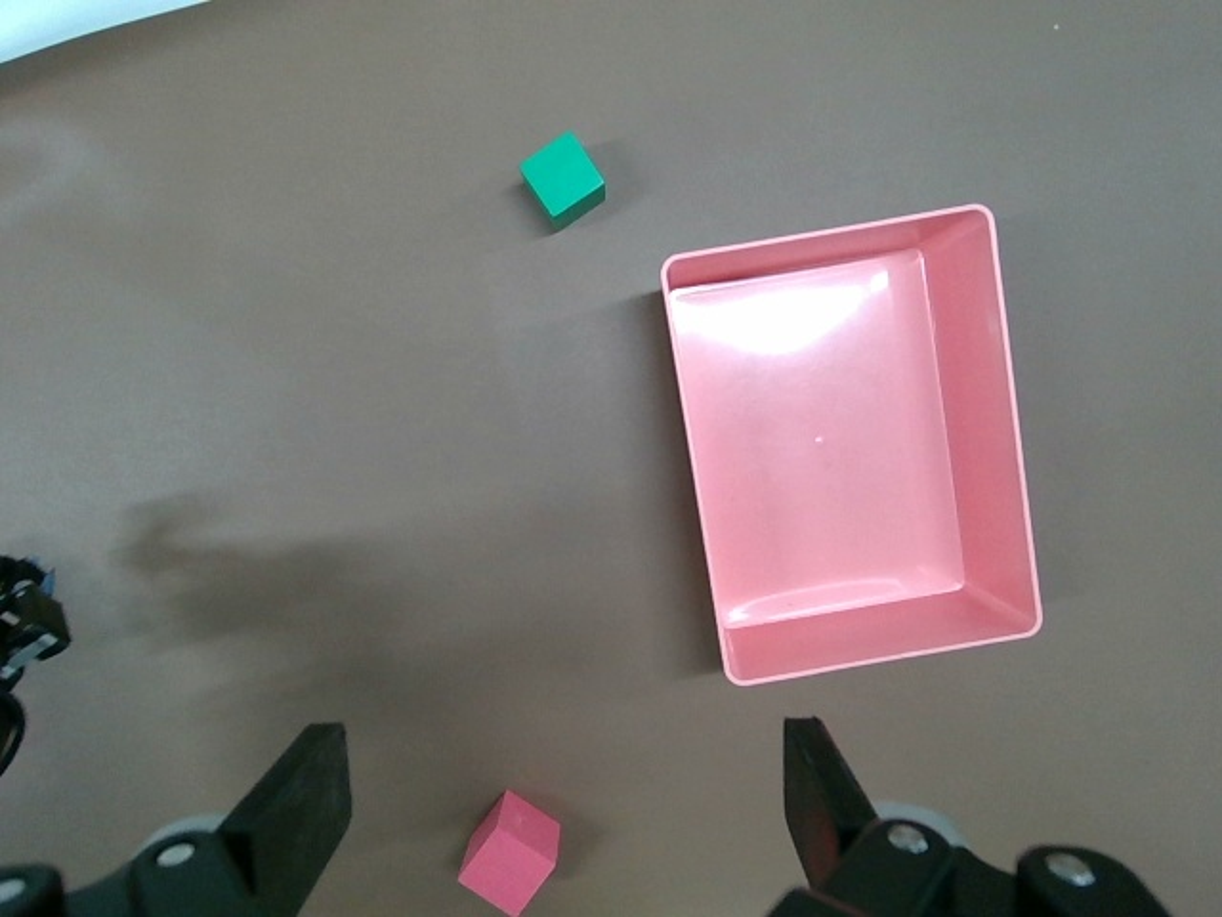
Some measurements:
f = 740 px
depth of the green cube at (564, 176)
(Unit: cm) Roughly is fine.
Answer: Approx. 57cm.
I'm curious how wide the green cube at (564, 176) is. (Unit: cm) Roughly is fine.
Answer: Approx. 5cm.
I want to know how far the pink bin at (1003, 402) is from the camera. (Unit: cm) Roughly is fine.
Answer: Approx. 56cm.
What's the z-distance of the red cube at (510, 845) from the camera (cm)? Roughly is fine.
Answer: Approx. 60cm.
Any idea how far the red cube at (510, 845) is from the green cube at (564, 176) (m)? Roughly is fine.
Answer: Approx. 0.54m.
